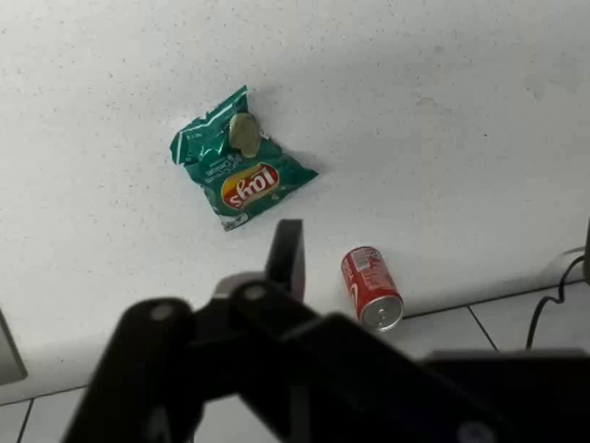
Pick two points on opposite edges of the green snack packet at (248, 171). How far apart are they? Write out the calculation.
Physical size ≈ 12.4 cm
Opposite edges: (206, 115), (273, 205)
Size in pixels = √((273 - 206)² + (205 - 115)²) = 112 px
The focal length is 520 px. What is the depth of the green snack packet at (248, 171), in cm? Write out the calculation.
Distance = focal length · physical size / size in pixels = 520 · 12.4 / 112 = 57.6 cm
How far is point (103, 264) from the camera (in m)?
0.615
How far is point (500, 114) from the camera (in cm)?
65.2
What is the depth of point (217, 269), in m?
0.656
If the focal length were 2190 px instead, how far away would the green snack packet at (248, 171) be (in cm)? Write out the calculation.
Distance = focal length · physical size / size in pixels = 2190 · 12.4 / 112 = 242.5 cm
